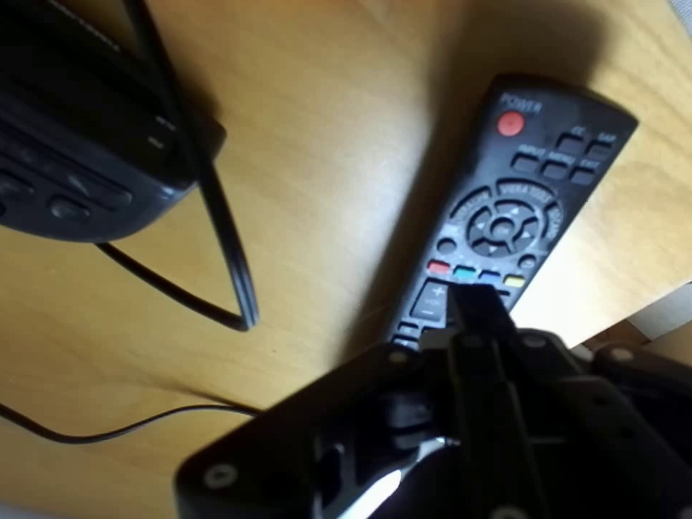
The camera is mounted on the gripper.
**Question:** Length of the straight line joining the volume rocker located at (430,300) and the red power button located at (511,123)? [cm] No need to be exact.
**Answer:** 8

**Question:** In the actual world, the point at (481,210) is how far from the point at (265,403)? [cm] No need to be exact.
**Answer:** 18

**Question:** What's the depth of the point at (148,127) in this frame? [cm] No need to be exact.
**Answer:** 15

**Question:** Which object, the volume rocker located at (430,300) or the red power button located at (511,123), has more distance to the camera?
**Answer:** volume rocker

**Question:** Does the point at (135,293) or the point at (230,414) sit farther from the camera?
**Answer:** point at (230,414)

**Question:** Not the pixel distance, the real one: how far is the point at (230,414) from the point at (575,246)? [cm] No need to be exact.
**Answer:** 21

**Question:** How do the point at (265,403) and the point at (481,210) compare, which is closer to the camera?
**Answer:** point at (481,210)

